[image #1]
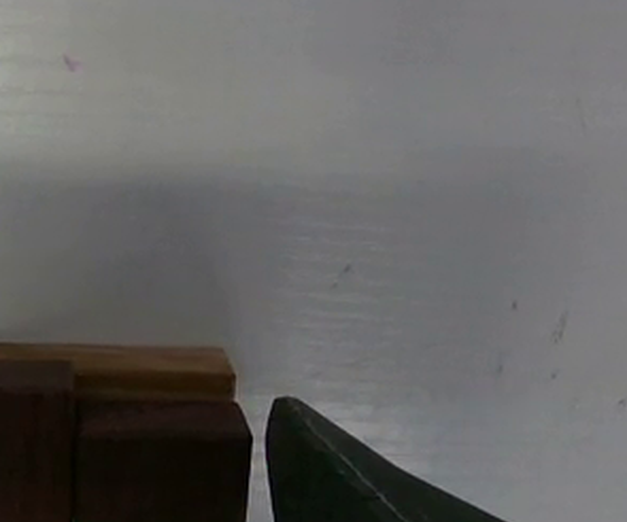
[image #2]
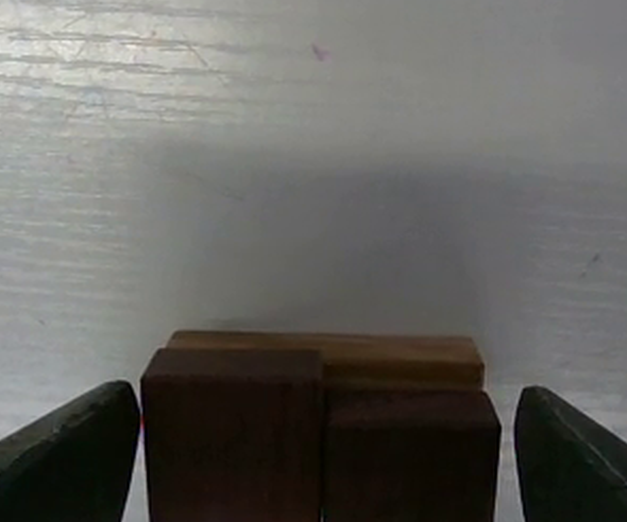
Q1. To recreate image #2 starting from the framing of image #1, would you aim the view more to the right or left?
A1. Left.

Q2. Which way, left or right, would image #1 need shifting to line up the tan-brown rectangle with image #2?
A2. Right.

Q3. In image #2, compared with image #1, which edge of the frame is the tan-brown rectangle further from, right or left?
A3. Left.

